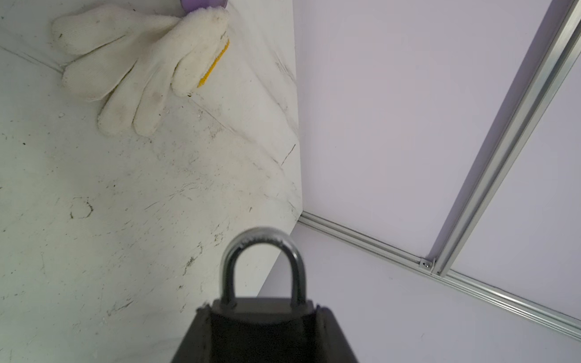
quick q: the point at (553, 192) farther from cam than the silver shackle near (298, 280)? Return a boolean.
true
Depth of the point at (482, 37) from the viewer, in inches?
17.6 inches, roughly.
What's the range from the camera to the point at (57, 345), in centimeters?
Depth: 28.3 centimeters.
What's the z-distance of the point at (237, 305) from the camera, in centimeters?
That's 9.6 centimeters.
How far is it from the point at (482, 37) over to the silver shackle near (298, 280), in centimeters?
~49.8 centimeters
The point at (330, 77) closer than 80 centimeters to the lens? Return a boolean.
true
